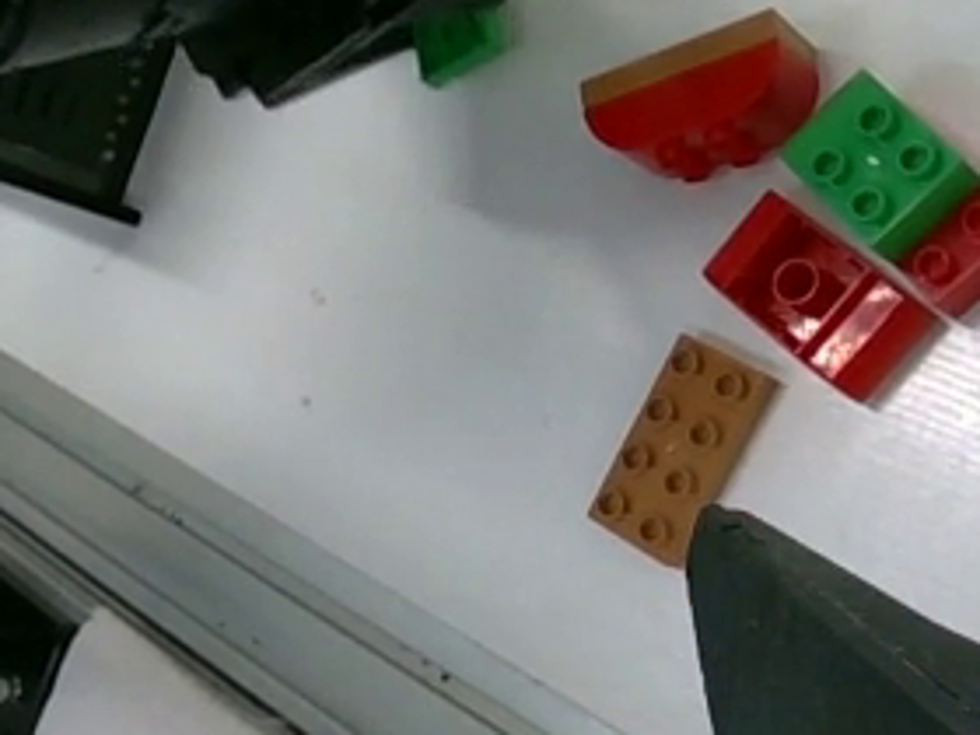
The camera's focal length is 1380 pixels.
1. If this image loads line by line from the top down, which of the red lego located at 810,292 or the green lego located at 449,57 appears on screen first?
The green lego.
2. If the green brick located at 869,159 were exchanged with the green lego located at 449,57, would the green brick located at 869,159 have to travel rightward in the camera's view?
No.
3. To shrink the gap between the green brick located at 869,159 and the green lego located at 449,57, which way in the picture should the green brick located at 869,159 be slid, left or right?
Left.
